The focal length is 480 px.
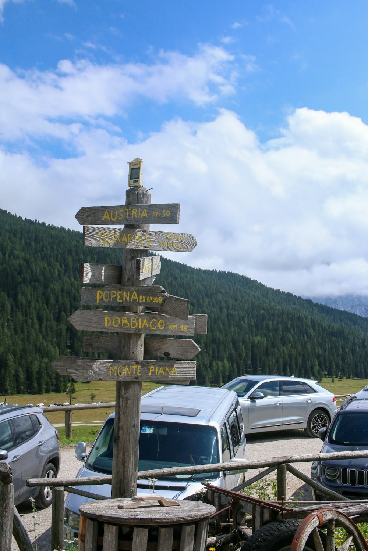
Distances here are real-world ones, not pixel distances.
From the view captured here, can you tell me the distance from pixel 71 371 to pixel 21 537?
63.2 inches

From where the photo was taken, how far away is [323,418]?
14109 millimetres

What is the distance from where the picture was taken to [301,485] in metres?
9.50

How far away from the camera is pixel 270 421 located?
13.3 metres

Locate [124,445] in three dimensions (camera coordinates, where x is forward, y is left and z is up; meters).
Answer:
(4.24, 0.53, -1.52)

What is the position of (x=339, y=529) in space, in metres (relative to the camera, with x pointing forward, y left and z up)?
(5.89, -1.92, -3.15)

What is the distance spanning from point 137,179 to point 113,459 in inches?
105

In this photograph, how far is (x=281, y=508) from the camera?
416 cm

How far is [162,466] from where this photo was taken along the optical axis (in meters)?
5.62

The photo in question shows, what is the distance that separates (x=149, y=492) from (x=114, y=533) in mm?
2440

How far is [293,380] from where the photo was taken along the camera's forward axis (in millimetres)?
13922

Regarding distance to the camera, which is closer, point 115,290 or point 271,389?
point 115,290

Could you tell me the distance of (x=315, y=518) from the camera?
11.6 ft

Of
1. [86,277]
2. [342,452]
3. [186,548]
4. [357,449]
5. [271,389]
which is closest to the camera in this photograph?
[186,548]

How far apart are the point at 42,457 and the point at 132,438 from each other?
491 centimetres

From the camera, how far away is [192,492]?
17.1 ft

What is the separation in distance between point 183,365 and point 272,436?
11709 mm

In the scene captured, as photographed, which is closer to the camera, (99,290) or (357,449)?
(99,290)

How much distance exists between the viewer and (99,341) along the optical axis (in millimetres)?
4582

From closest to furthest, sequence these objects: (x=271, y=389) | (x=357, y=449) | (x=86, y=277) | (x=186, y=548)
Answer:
1. (x=186, y=548)
2. (x=86, y=277)
3. (x=357, y=449)
4. (x=271, y=389)

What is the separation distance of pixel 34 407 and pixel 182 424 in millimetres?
4201

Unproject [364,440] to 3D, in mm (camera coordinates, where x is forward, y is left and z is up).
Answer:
(8023, -3039, -2791)

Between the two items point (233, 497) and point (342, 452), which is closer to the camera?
point (233, 497)
